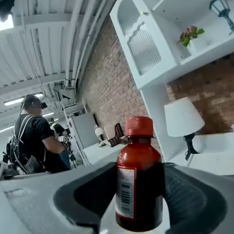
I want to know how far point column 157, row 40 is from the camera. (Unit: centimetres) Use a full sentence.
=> Point column 157, row 40 lies at roughly 39.3 cm from the camera.
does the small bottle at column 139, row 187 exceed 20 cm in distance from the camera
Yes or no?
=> no
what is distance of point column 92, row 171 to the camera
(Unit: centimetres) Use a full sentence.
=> In camera coordinates, point column 92, row 171 has a depth of 8.8 cm.
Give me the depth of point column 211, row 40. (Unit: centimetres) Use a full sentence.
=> The z-distance from the camera to point column 211, row 40 is 33.9 cm.
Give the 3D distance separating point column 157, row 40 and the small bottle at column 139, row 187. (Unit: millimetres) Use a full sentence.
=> Going straight from point column 157, row 40 to the small bottle at column 139, row 187 covers 539 mm.
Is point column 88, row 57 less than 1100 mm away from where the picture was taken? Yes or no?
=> no
